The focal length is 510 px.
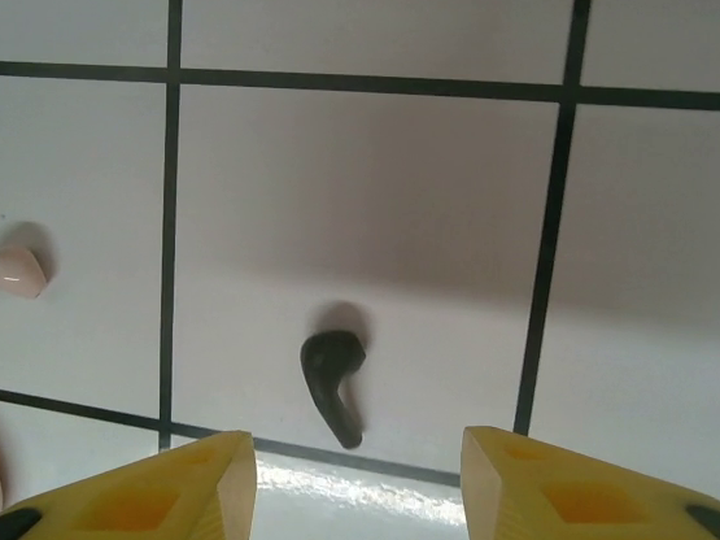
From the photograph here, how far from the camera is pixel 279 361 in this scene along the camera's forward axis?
0.463 feet

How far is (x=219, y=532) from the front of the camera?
0.233 ft

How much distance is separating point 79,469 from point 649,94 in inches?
7.46

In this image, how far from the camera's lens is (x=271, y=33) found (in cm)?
12.8

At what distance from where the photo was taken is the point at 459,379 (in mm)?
133

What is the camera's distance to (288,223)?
0.442 feet

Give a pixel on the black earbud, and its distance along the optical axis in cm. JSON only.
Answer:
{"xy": [331, 384], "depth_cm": 12.9}

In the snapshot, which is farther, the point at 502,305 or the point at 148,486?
the point at 502,305

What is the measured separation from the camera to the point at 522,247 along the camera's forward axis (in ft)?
0.412

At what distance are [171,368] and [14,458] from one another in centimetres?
6.8

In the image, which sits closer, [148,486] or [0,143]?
[148,486]

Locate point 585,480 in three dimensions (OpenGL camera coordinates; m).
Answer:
(0.031, -0.029, -0.071)

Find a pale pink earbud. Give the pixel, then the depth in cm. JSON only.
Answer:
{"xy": [7, 273], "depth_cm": 14.0}

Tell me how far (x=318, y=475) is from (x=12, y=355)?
103 millimetres

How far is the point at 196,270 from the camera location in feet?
0.463

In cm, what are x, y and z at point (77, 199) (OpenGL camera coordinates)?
(-8.1, 2.0, -14.4)

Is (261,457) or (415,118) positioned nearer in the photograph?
(415,118)

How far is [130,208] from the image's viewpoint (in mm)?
142

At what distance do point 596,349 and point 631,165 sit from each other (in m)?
0.044
